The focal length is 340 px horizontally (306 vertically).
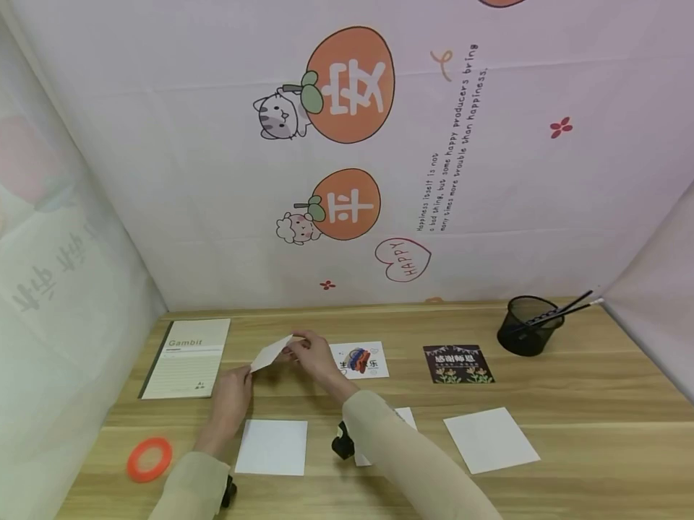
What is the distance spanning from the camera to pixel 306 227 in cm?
64.8

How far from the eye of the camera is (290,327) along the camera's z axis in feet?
2.664

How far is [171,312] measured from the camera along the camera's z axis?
0.802 meters

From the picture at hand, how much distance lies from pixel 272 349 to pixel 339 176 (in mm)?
376

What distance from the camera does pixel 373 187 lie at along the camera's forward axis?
603 millimetres

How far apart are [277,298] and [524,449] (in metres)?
0.541

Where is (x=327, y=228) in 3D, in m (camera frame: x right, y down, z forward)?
(-0.038, -0.066, 0.651)

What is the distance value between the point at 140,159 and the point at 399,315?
0.619 metres

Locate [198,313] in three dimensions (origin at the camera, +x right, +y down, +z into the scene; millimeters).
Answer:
(-368, 149, 816)

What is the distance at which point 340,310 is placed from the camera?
33.04 inches

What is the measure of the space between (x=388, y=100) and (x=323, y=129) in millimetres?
101

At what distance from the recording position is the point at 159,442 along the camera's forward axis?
550mm

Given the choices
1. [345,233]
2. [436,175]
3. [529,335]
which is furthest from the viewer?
[529,335]

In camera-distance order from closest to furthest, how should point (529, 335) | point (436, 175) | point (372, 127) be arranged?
point (372, 127) < point (436, 175) < point (529, 335)

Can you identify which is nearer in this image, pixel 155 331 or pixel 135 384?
pixel 135 384

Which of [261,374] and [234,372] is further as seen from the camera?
[261,374]

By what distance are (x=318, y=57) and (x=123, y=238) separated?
50.4cm

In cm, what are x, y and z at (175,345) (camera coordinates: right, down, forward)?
(-37.7, 21.1, 72.2)

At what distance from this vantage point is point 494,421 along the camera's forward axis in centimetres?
60.0

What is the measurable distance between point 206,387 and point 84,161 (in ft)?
1.636

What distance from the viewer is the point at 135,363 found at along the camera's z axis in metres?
0.679

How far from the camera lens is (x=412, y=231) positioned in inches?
26.30
